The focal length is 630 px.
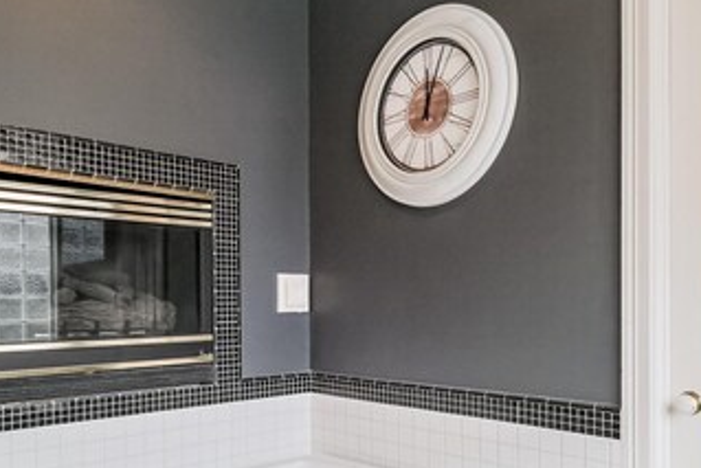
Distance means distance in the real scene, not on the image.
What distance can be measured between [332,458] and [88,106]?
1564 mm

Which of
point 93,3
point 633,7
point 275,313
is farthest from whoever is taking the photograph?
point 275,313

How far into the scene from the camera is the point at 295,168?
106 inches

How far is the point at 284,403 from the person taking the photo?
253cm

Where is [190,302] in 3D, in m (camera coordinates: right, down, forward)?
(-0.60, 0.26, 2.31)

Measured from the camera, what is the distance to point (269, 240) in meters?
2.56

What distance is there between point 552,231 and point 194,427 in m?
1.40

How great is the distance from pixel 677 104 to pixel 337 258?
1312 millimetres

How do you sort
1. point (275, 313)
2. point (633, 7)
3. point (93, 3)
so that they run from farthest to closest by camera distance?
point (275, 313), point (93, 3), point (633, 7)

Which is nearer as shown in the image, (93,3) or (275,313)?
(93,3)

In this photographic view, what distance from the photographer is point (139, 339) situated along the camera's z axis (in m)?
2.16

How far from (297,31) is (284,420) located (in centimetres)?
163

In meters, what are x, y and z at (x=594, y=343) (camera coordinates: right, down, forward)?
(0.71, 0.33, 1.82)

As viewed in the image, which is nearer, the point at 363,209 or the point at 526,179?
the point at 526,179

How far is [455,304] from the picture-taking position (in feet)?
7.05

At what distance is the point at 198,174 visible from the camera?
236cm

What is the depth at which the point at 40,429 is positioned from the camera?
6.08 feet

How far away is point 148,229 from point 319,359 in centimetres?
89

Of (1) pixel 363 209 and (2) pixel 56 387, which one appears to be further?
(1) pixel 363 209

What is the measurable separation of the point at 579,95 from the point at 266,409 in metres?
1.59

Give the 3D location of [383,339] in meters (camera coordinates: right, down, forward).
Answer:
(0.12, 0.41, 2.37)

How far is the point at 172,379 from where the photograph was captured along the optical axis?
7.25 ft

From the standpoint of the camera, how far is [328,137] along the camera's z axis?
266cm
